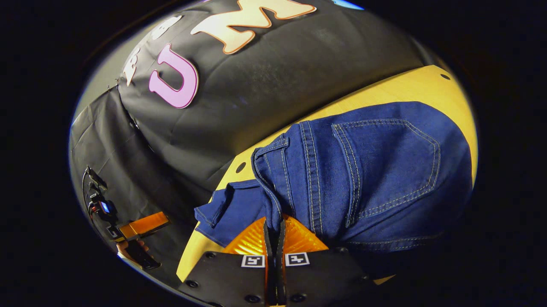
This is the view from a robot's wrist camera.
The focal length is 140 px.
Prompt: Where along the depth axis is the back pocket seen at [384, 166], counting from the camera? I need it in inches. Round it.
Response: 4 in.

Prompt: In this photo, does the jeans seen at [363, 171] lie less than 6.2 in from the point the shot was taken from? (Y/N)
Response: Y.

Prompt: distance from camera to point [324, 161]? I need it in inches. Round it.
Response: 5 in.

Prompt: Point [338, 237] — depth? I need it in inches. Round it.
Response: 4 in.

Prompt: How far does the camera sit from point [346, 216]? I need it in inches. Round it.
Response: 4 in.

